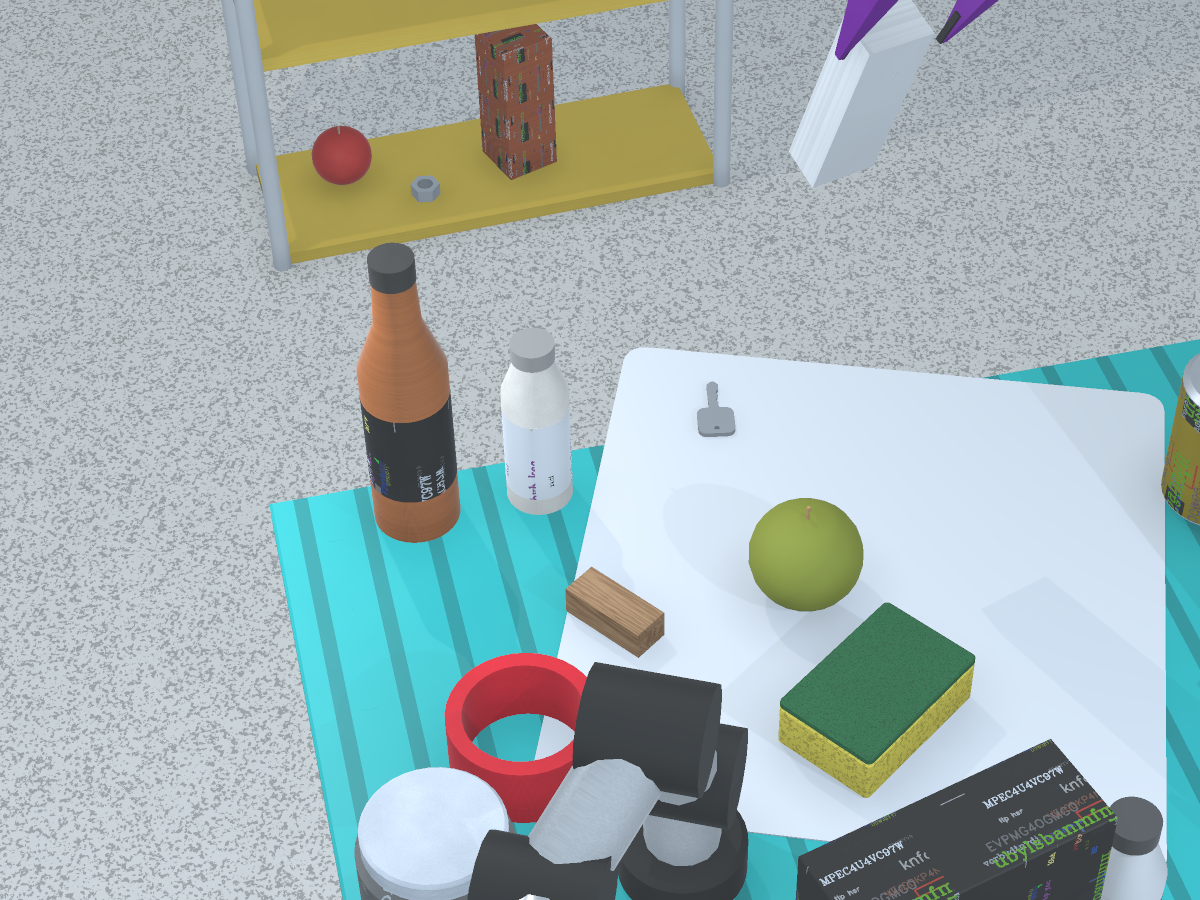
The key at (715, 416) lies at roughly 1.75 metres from the camera.
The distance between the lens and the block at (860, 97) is 1.48 metres.
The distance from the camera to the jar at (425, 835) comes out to 1.32 metres.
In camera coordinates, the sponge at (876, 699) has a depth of 1.52 metres.
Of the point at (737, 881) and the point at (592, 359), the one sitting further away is the point at (592, 359).
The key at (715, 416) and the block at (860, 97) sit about 0.34 metres from each other.
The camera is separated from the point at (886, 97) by 1.50 metres.
